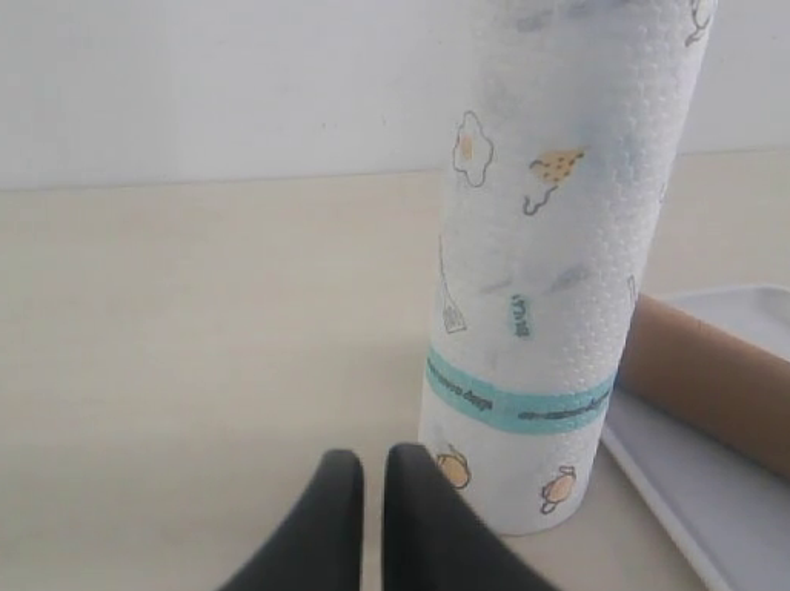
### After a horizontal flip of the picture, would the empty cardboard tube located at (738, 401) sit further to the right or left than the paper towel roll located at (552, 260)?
left

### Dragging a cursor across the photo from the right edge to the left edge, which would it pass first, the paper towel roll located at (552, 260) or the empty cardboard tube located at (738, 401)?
the empty cardboard tube

